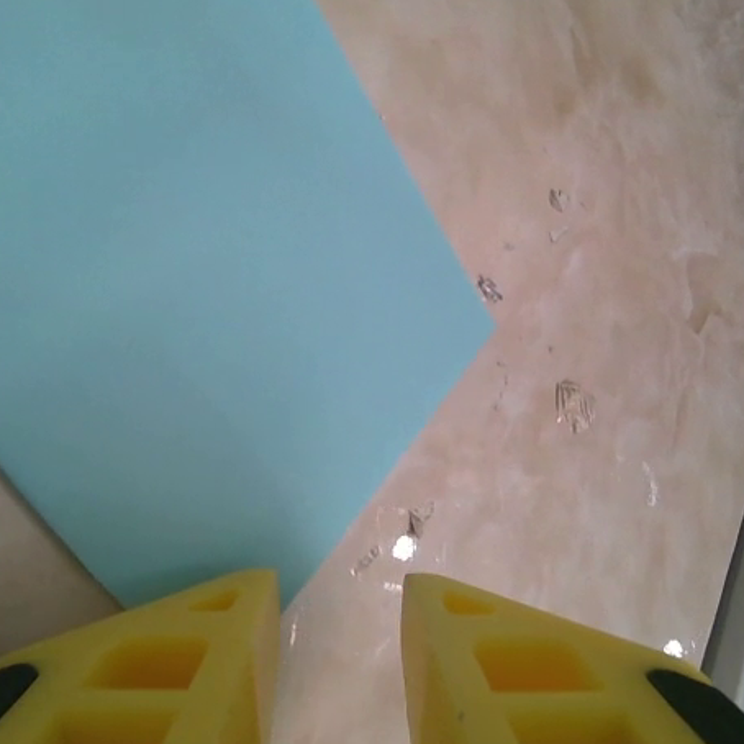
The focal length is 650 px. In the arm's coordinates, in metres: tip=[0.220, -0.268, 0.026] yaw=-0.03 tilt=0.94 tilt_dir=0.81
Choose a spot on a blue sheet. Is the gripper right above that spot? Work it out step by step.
Blue sheet: pixel (125, 210)
Spot straight below the gripper: (280, 591)
Error right in the picture: about -0.030 m
Error up in the picture: about 0.056 m
Picture right, in the arm's axes = (cos(yaw), sin(yaw)) = (cos(-0.03), sin(-0.03)) = (1.000, -0.030)
Picture up, in the arm's axes = (-sin(yaw), cos(yaw)) = (0.030, 1.000)
Move = error right * picture right + error up * picture up = -0.030 * (1.000, -0.030) + 0.056 * (0.030, 1.000) = (-0.028, 0.057) m
Goal = tip + move = (0.220, -0.268) + (-0.028, 0.057) = (0.192, -0.211) m
Distance to move = sqrt((-0.028)^2 + 0.057^2) = 0.064 m
Lined up (within 0.02 m)? 0.064 >= 0.02, so no
